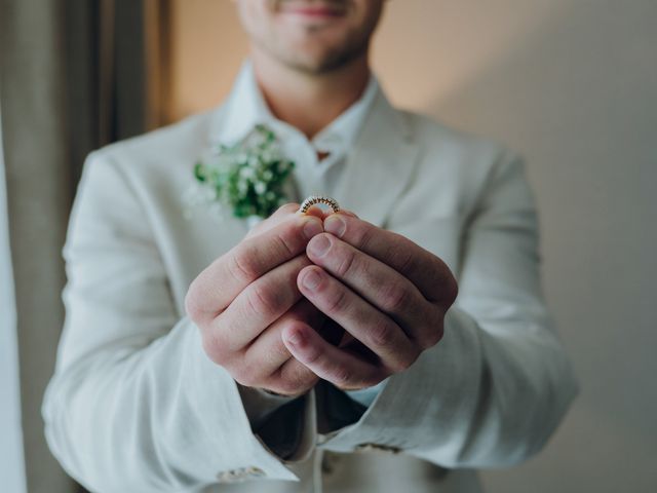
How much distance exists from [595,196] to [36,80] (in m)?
1.32

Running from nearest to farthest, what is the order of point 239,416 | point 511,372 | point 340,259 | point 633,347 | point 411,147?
point 340,259
point 239,416
point 511,372
point 411,147
point 633,347

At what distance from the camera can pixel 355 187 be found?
1.26 metres

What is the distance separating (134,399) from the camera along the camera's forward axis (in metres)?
0.96

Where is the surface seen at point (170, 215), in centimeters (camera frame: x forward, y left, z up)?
(123, 23, 5)

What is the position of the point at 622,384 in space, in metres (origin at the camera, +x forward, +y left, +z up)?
(2.07, -0.71, -0.33)

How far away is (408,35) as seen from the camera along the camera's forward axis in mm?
2162

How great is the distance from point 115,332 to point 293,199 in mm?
328

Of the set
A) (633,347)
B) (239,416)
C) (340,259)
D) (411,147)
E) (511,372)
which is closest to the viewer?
(340,259)

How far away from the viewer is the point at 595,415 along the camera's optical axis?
6.86ft

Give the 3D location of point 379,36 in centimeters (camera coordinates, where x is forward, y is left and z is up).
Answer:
(218, -13, 54)

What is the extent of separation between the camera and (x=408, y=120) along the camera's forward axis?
141 cm

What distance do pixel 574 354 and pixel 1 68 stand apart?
145 centimetres

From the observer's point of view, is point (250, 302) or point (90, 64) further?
point (90, 64)

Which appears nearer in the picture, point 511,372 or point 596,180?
point 511,372

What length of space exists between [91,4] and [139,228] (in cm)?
75

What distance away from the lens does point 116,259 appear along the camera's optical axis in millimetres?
1173

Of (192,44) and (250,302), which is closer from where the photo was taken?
(250,302)

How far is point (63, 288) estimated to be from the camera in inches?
63.2

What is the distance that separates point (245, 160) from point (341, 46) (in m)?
0.23

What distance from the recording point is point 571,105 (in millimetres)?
2104

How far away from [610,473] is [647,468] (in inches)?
3.4

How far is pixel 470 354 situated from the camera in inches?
36.5
